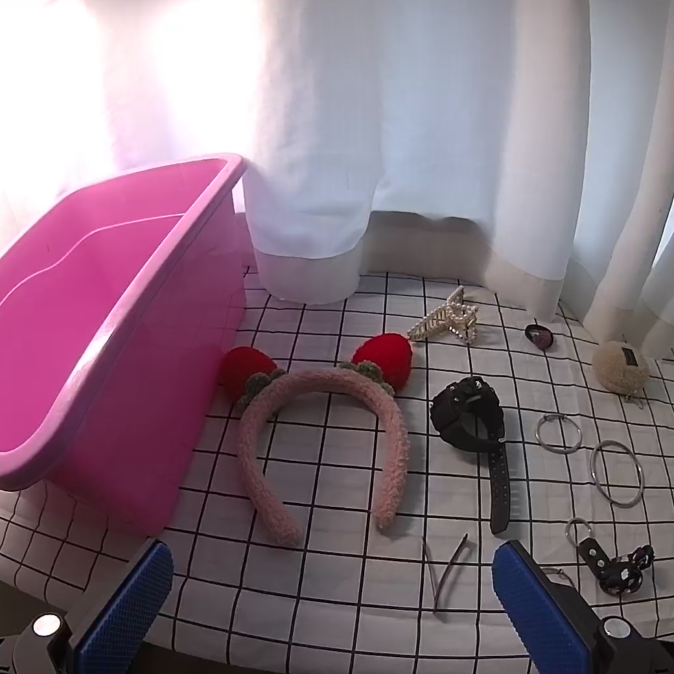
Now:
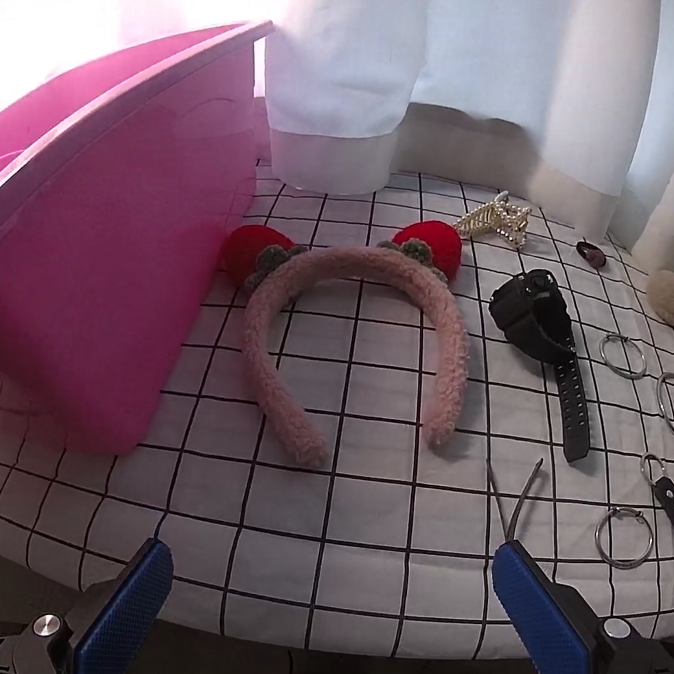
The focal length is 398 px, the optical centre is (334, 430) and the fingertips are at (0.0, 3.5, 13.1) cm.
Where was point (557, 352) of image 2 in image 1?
[486, 445]
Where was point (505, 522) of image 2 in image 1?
[435, 583]
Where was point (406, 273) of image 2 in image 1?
[362, 390]
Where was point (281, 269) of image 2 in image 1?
[264, 392]
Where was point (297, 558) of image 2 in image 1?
[279, 610]
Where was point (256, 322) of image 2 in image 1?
[247, 438]
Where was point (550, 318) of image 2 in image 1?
[486, 412]
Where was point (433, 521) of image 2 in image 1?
[380, 583]
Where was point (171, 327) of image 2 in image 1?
[184, 436]
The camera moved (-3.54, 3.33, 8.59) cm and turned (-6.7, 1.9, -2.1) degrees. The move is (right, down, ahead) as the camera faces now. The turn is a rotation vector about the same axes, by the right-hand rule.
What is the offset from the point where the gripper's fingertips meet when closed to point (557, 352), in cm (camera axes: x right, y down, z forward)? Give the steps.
Match in image 1: (486, 445)
Lens distortion: too large to triangulate
Estimated depth ≈ 24.0 cm
Right of the camera ≈ 15.5 cm
Down from the camera ≈ -5.4 cm
Offset = (right, down, depth) − fingertips = (15.5, -5.4, 24.0) − (0.0, 3.5, 13.1) = (15.5, -8.9, 10.9) cm
Between the fingers? no
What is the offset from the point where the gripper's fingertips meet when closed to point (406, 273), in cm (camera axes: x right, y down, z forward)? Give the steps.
Match in image 1: (362, 390)
Lens distortion: too large to triangulate
Estimated depth ≈ 25.9 cm
Right of the camera ≈ 5.1 cm
Down from the camera ≈ -10.9 cm
Offset = (right, down, depth) − fingertips = (5.1, -10.9, 25.9) − (0.0, 3.5, 13.1) = (5.1, -14.4, 12.8) cm
Between the fingers? no
